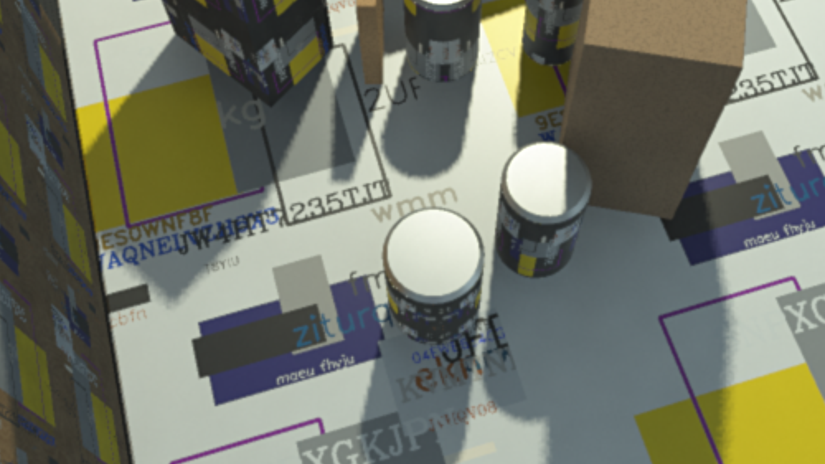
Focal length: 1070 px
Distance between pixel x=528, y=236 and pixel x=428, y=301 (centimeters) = 10 centimetres
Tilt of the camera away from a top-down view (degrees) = 23°
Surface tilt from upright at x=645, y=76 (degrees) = 0°
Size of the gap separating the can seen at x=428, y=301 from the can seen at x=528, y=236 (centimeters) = 3 centimetres
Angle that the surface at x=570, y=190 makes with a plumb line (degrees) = 90°
